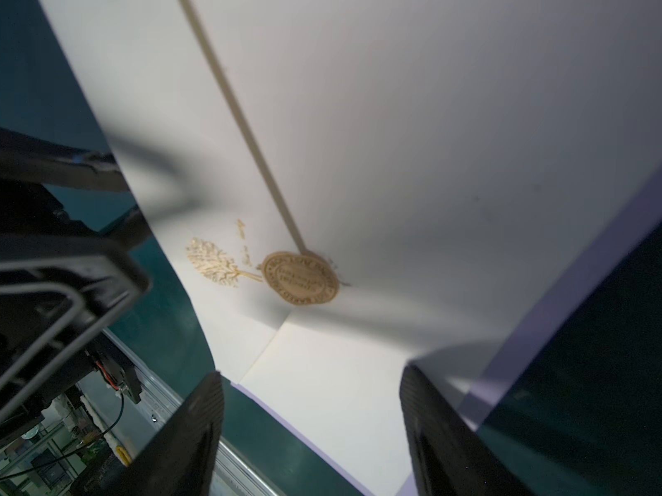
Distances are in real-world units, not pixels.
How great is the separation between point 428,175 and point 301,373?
0.10m

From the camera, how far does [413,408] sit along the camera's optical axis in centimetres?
9.6

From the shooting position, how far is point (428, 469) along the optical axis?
8.7 cm

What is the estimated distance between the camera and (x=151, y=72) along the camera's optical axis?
7.9 centimetres

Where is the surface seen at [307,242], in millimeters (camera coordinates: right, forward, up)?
(-9, 96, 2)

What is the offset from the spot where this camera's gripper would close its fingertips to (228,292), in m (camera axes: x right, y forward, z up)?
(-0.043, 0.036, 0.025)

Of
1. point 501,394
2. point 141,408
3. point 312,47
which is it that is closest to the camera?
point 312,47

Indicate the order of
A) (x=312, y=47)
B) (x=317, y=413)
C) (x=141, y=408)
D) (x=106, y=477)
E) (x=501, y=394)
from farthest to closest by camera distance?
(x=106, y=477) → (x=141, y=408) → (x=317, y=413) → (x=501, y=394) → (x=312, y=47)

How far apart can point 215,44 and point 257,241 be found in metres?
0.06

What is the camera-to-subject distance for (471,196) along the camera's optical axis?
6.7cm

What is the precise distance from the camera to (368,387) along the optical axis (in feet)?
0.38

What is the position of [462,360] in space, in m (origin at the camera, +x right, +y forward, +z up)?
(0.039, 0.089, -0.031)

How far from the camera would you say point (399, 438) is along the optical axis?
0.388ft

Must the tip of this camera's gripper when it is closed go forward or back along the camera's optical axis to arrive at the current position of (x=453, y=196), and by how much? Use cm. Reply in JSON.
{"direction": "back", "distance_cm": 2.9}

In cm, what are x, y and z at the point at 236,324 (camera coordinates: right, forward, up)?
(-4.9, 14.3, -3.7)

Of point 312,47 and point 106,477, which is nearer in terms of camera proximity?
point 312,47

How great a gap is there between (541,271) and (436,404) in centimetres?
4.3

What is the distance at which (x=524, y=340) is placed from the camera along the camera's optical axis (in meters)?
0.08

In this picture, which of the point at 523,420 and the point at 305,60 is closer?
the point at 305,60

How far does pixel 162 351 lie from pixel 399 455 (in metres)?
0.20

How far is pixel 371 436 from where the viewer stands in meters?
0.13

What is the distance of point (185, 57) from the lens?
2.82 inches

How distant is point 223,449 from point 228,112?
0.27 meters

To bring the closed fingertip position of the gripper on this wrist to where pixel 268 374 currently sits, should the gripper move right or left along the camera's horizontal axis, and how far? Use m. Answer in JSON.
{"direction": "left", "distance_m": 0.025}

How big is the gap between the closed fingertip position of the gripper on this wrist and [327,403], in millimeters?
42

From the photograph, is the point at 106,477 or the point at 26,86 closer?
the point at 26,86
